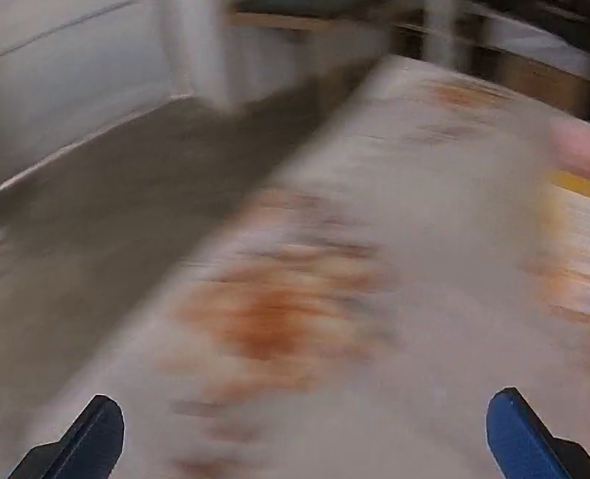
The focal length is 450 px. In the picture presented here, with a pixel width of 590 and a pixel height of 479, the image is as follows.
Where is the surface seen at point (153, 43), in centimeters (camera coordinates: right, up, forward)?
(-49.5, 69.8, 142.6)

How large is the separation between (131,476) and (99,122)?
1495 mm

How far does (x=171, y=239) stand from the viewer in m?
1.028

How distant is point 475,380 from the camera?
220mm

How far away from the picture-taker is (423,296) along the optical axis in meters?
0.262

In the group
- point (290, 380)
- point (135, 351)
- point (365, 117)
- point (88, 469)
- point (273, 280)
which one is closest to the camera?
point (88, 469)

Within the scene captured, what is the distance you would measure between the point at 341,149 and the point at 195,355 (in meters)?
0.238

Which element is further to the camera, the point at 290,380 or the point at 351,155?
the point at 351,155

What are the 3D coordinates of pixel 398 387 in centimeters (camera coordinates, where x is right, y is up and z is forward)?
(5.4, -7.6, 22.0)

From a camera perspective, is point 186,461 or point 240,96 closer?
point 186,461

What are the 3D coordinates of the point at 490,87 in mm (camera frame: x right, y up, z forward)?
(229, 184, 477)

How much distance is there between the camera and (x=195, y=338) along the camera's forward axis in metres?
0.250

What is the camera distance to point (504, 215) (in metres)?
0.313

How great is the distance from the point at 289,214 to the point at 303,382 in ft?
0.461

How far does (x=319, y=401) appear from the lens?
0.217 m

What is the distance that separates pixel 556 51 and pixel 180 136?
114.4cm

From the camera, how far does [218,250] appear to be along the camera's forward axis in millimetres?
316

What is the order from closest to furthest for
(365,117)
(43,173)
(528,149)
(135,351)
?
(135,351) → (528,149) → (365,117) → (43,173)

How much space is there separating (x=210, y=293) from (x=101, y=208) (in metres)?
0.990

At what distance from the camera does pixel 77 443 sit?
8.1 cm

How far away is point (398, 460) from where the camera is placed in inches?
7.54

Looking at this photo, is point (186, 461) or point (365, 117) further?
point (365, 117)

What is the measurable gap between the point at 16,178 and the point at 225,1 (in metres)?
0.887
